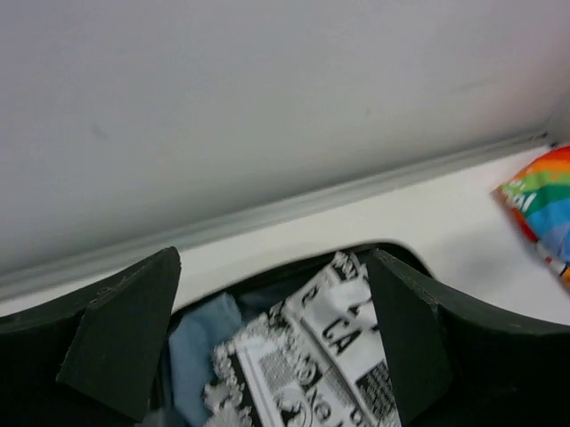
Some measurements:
point (386, 142) camera distance (centimeters) = 63.7
point (189, 269) camera distance (centimeters) = 55.5
more distant of point (144, 42) / point (449, 92) = point (449, 92)
depth reading for point (483, 307) (centimeters) = 8.5
